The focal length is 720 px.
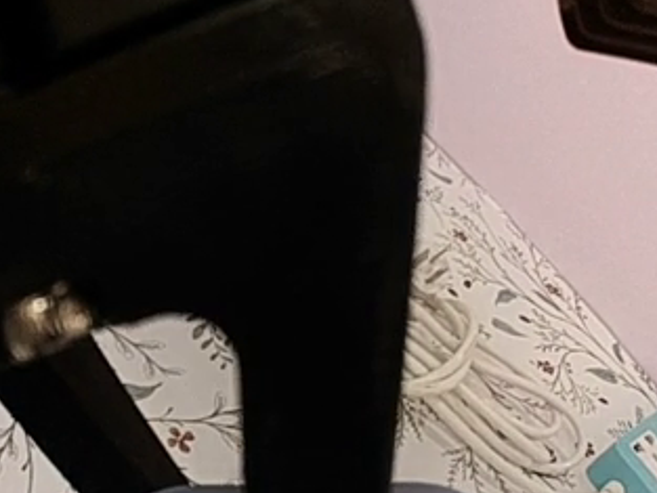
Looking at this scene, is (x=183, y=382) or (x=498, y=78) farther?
(x=498, y=78)

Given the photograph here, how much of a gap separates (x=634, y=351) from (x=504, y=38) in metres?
0.310

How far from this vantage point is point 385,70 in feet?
0.107

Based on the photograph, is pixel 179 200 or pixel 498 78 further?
pixel 498 78

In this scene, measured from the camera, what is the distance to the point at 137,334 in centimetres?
36.3

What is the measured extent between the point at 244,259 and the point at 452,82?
70.0cm

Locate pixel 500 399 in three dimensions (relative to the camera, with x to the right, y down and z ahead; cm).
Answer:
(11.2, 9.8, 44.7)

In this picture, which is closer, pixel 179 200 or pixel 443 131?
pixel 179 200

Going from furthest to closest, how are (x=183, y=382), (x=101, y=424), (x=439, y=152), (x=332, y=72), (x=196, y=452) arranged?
(x=439, y=152), (x=183, y=382), (x=196, y=452), (x=101, y=424), (x=332, y=72)

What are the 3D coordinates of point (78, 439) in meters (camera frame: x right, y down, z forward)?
(-0.034, 0.026, 0.090)

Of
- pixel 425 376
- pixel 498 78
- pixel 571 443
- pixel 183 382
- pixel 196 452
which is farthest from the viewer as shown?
pixel 498 78

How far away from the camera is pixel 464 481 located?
1.241ft

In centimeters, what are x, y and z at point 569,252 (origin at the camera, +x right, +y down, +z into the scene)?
(21.3, 0.4, 61.0)

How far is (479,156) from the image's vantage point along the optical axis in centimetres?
68.3

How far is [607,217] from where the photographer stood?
57.9cm

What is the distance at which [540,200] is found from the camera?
63.3cm

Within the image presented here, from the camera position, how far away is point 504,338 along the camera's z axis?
0.503 m

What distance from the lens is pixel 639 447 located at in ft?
1.361

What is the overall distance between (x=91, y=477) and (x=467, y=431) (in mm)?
323

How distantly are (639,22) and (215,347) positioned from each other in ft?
1.105

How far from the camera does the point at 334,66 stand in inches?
1.28

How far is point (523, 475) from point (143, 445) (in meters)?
0.341

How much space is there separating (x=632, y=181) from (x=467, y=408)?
0.895ft
